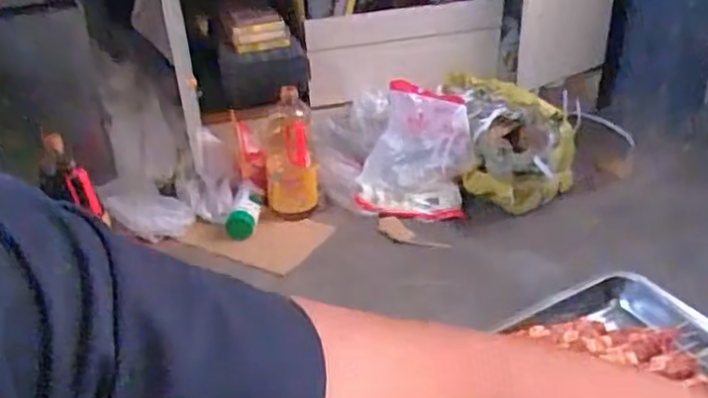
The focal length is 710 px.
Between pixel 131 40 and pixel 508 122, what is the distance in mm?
795

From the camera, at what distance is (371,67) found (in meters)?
1.605

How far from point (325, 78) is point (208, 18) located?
0.289 m

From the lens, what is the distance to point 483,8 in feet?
5.161

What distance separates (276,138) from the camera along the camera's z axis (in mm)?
1468

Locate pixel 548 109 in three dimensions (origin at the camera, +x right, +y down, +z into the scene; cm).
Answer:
(39.0, -18.0, 145.0)

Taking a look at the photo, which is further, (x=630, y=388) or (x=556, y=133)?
(x=556, y=133)

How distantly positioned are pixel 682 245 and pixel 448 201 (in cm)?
44.8

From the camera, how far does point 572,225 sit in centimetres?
142.0

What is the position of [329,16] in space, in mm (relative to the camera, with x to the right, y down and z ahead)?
(-54, -393, 1541)

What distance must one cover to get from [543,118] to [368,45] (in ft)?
1.380

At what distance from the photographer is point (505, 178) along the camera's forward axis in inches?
54.25

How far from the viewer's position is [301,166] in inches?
56.55

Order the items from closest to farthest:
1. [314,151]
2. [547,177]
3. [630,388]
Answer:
[630,388], [547,177], [314,151]

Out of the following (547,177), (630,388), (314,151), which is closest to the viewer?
(630,388)

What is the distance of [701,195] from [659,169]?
0.106 metres

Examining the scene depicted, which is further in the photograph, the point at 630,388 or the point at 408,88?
the point at 408,88

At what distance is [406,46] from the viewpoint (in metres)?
1.605

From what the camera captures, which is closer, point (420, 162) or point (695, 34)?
point (420, 162)

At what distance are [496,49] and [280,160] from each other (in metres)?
0.556

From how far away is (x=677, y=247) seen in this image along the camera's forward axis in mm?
1304

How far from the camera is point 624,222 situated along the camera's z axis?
54.42 inches

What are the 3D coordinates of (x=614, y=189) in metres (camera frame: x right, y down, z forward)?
(0.524, -0.018, 1.450)
